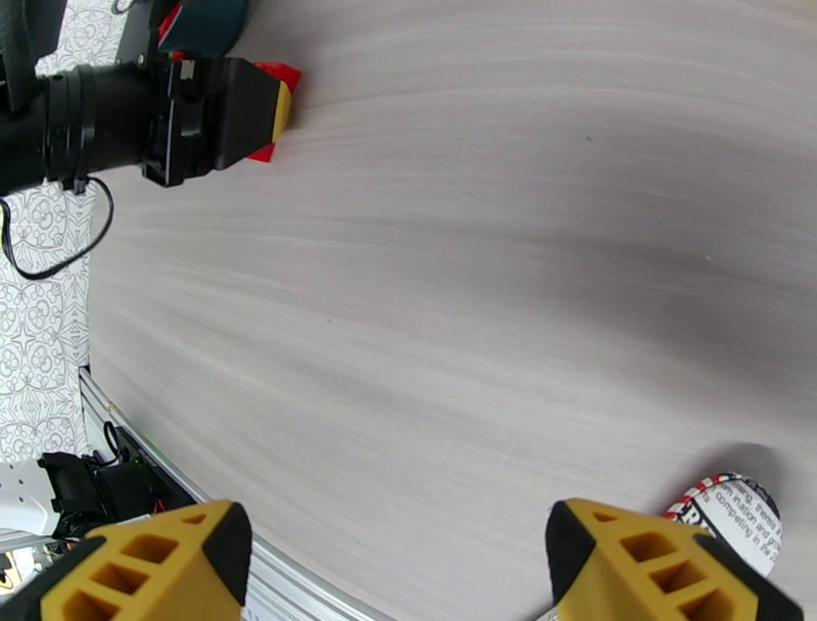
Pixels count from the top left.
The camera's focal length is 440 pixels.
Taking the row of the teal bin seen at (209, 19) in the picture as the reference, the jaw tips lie below it.
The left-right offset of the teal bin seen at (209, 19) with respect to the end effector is 0.144 metres left.
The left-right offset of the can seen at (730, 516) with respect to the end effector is 0.113 metres right.
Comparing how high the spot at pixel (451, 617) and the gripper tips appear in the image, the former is lower.
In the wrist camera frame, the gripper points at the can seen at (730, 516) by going down.
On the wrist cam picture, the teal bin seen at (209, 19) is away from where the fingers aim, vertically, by 0.170 metres up.
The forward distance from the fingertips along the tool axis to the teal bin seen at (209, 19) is 0.243 metres.
